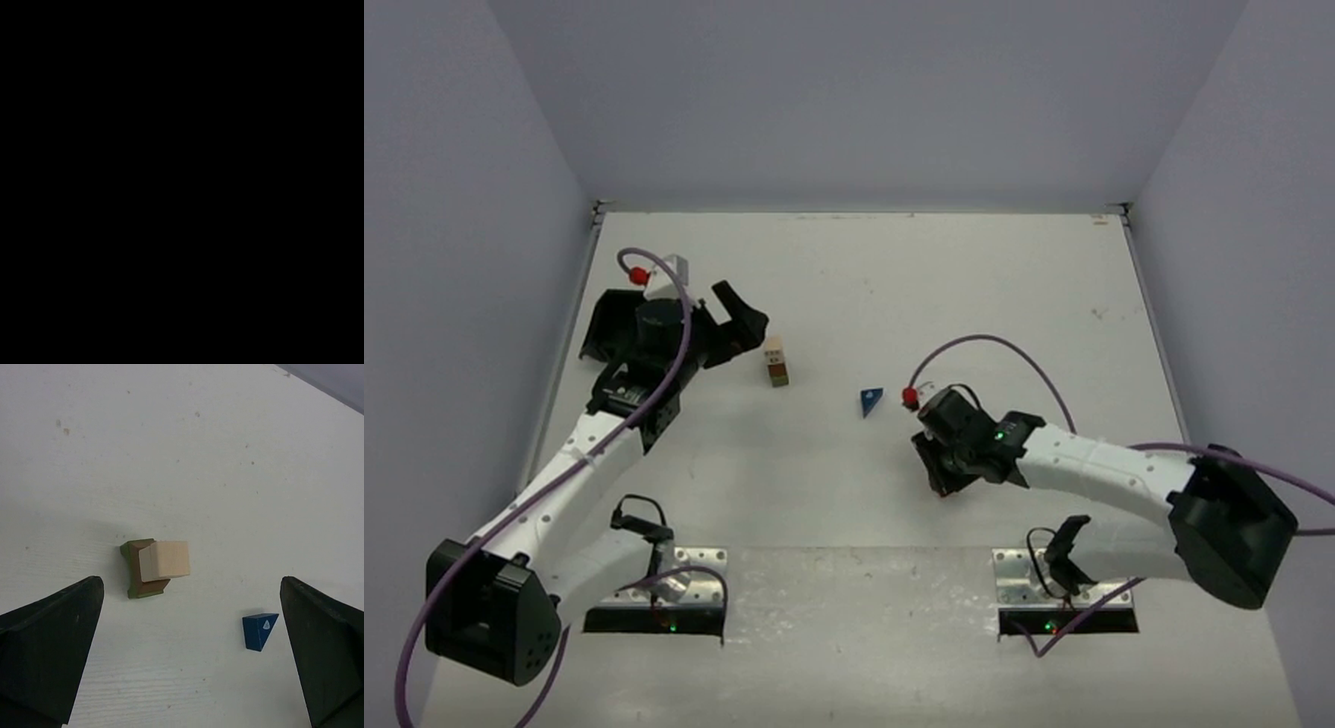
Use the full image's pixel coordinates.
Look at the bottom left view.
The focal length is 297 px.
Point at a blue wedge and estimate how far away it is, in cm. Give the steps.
Position in the image: (260, 631)
Endpoints: (260, 614), (260, 651)
Span in pixels = 651 − 614 = 37 px
Actual span ≈ 4.5 cm
Depth = focal length × actual span / span in pixels = 297 × 4.5 / 37 = 36.1 cm
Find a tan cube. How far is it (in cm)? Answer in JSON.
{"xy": [164, 561], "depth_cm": 24.4}
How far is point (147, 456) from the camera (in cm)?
36.2
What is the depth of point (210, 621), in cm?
37.0
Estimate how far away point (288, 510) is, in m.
0.48
